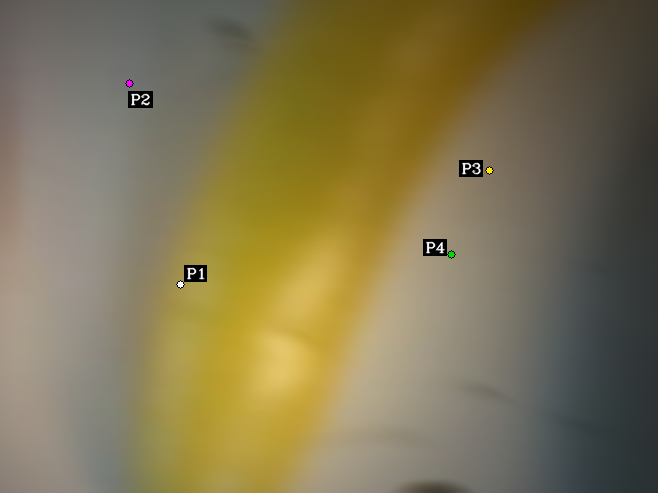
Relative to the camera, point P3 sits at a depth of 24.4 cm.
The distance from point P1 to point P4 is 5.7 cm.
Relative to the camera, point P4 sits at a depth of 24.3 cm.
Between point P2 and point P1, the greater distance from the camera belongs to point P2.
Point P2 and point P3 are 7.5 cm apart.
